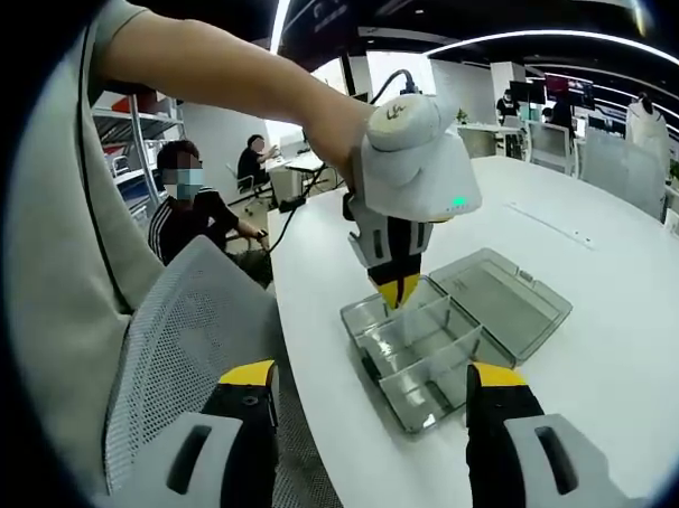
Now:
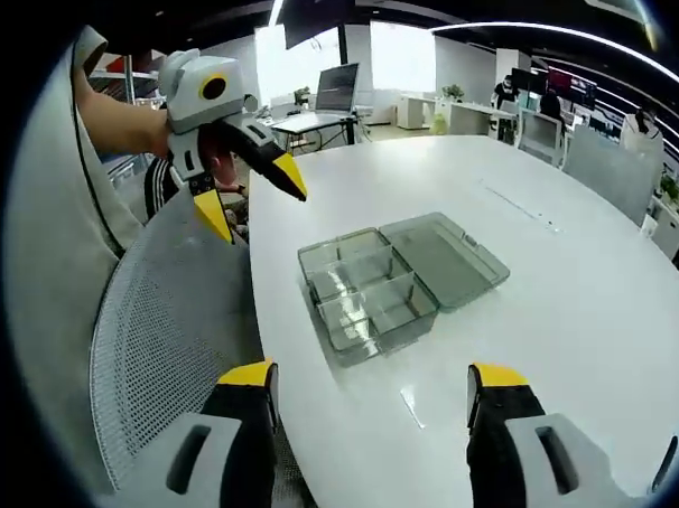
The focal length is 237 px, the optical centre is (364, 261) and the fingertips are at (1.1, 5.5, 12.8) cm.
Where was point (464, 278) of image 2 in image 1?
[528, 321]
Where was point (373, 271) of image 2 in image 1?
[428, 326]
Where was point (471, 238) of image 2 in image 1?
[526, 274]
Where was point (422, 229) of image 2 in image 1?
[473, 270]
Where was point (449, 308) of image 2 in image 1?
[522, 359]
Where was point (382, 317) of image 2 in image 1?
[449, 377]
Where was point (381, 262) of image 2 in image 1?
[436, 314]
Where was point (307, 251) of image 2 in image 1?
[351, 309]
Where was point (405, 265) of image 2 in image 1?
[467, 316]
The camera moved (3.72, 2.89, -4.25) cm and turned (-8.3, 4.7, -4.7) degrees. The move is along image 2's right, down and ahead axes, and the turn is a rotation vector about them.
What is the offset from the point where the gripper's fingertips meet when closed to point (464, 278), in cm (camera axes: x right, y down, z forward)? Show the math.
Same point in image 1: (528, 321)
Lens distortion: too large to triangulate
Depth by eye ≈ 30.1 cm
Right of the camera ≈ 13.6 cm
Down from the camera ≈ 2.3 cm
From the fingertips = (right, down, depth) − fingertips = (13.6, 2.3, 30.1) − (1.1, 5.5, 12.8) = (12.5, -3.2, 17.3) cm
If I closed now, would that point be between the fingertips? no
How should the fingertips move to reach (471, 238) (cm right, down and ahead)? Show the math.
Same point in image 1: (526, 274)
Lens distortion: too large to triangulate
Depth by eye ≈ 32.0 cm
Right of the camera ≈ 15.6 cm
Down from the camera ≈ -3.3 cm
From the fingertips = (right, down, depth) − fingertips = (15.6, -3.3, 32.0) − (1.1, 5.5, 12.8) = (14.5, -8.8, 19.2) cm
If I closed now, would that point be between the fingertips? no
